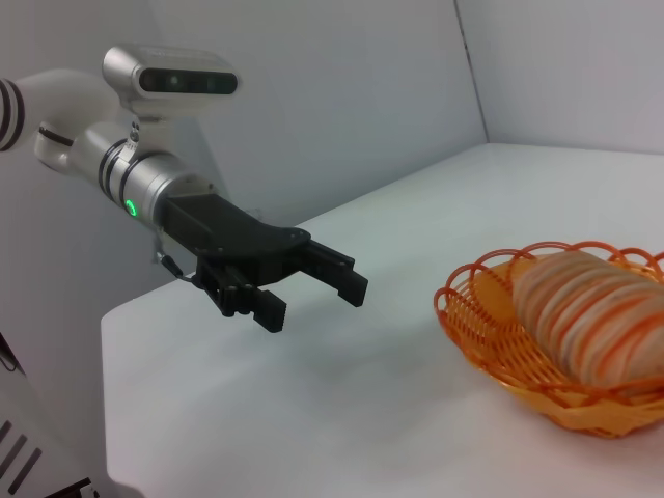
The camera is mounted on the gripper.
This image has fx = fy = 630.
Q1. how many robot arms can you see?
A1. just one

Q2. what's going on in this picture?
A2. a robot arm with a black gripper reaches over a white table, near an orange woven basket holding a ridged, bread-like item.

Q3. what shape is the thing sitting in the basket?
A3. it's a rounded, oblong loaf shape with ridges across it.

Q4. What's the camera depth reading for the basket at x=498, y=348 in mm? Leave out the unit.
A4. 403

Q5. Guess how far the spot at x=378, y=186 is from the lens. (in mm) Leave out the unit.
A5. 943

